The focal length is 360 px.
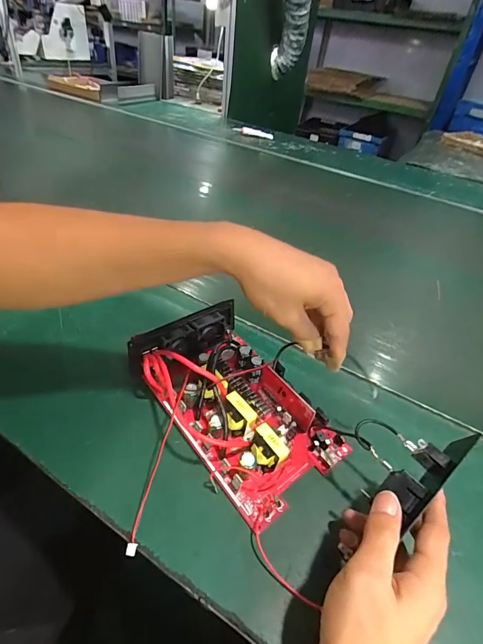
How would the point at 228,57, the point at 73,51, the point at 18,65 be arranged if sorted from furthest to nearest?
the point at 73,51 > the point at 18,65 > the point at 228,57

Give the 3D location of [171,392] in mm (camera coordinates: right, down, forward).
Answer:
(-74, 75, 376)

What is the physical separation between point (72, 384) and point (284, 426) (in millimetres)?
237

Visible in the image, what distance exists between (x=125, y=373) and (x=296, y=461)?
212 mm

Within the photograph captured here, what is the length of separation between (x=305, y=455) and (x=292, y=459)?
0.013 meters

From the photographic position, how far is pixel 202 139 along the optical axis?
4.241 feet

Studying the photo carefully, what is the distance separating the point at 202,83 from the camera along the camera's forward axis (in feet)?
5.624

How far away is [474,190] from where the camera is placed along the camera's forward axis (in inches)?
43.52

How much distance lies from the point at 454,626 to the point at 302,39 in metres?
1.882

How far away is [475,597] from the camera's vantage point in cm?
28.0

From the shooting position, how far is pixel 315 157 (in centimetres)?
125.9

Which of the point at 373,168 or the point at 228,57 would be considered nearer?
the point at 373,168

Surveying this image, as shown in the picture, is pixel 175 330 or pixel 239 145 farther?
pixel 239 145

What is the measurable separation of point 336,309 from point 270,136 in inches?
47.82

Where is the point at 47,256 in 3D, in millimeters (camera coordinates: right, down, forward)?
(-150, -51, 276)

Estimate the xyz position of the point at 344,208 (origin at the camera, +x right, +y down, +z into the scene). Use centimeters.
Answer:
(30.7, -33.7, 106.0)

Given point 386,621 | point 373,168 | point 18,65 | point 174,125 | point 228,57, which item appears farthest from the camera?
point 18,65

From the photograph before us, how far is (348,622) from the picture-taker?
0.203 meters

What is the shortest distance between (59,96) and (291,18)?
1.044m

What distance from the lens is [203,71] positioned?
1.700m

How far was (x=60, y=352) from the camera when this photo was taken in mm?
430

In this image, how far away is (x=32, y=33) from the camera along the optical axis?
2118mm

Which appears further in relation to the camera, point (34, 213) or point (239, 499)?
point (239, 499)
